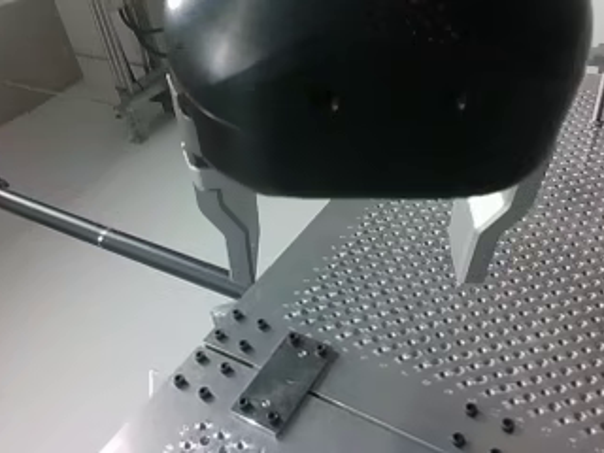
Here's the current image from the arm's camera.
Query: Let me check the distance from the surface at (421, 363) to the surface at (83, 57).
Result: The estimated distance from the surface at (83, 57) to the surface at (421, 363) is 2.64m.
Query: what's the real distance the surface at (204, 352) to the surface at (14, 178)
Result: The distance from the surface at (204, 352) to the surface at (14, 178) is 2.07m.
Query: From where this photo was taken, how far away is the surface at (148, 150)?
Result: The camera sees the surface at (148, 150) at a depth of 2.38m.
